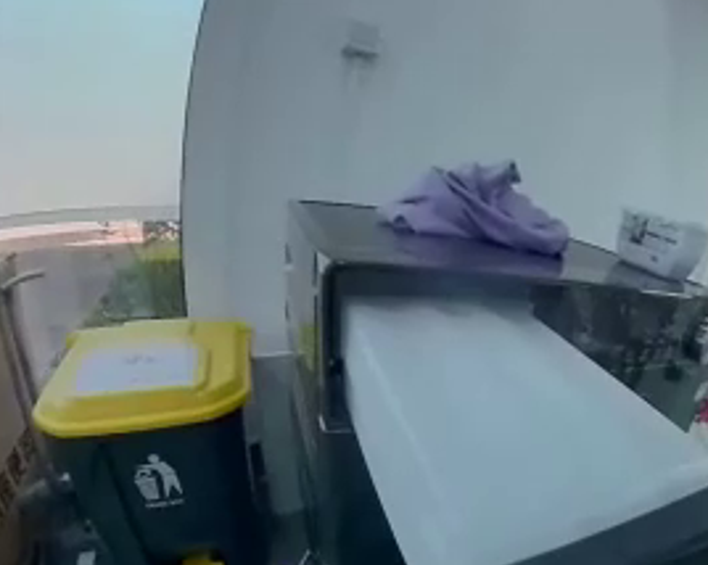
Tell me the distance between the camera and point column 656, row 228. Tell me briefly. Roughly 0.48 metres from the viewpoint.
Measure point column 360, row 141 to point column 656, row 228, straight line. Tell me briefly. Around 0.76 metres, point to point.
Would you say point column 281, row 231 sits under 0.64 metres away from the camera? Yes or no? No.
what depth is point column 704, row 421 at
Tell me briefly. 1.00 metres.
